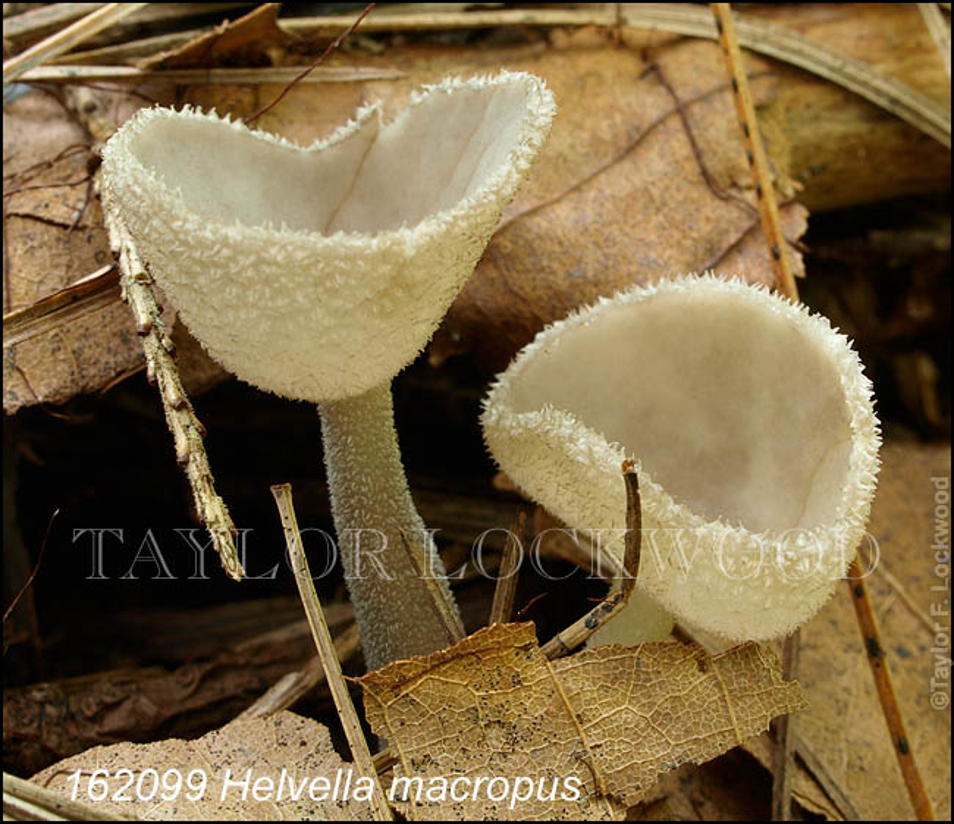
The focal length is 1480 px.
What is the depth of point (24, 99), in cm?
11.4
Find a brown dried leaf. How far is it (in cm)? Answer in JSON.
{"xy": [567, 717], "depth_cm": 8.7}
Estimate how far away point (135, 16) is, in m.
0.12
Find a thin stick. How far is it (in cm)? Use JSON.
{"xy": [209, 75], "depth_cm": 11.2}
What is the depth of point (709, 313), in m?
0.10
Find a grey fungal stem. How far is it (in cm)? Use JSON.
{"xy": [380, 529], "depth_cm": 10.0}
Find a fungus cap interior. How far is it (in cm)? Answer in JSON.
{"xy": [344, 168], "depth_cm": 10.4}
